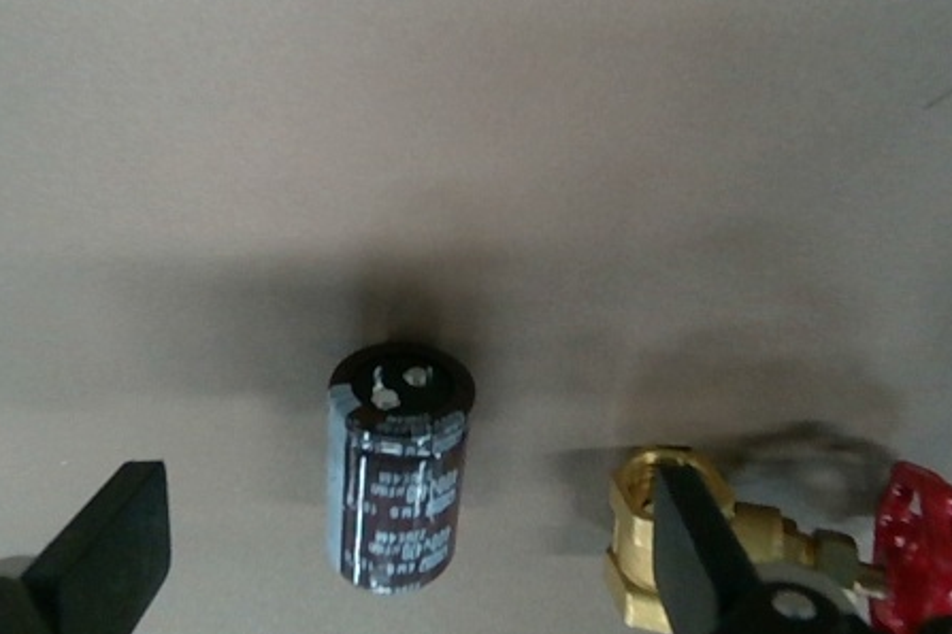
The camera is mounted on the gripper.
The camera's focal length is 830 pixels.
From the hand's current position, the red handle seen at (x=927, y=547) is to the right.
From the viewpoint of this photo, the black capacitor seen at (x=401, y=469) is 163 mm away.
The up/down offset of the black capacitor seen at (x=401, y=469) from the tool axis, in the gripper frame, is 9 mm up.
